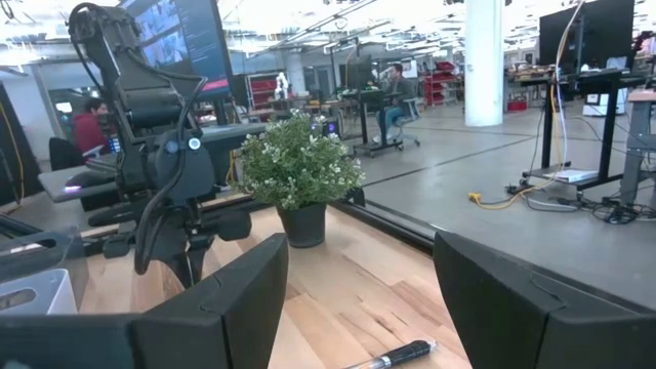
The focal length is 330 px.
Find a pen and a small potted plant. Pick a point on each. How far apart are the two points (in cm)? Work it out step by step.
Pen: pixel (417, 349), depth ≈ 31.5 cm
Small potted plant: pixel (301, 173), depth ≈ 48.8 cm
Offset in the image plane ≈ 21.3 cm
Depth offset = 48.8 − 31.5 = 17.3 cm
Distance = √(offset in the image plane² + depth offset²) = √(21.3² + 17.3²) = 27.4 cm
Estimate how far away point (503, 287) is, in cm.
6.9
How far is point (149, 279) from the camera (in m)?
0.523
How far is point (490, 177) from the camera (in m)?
3.495
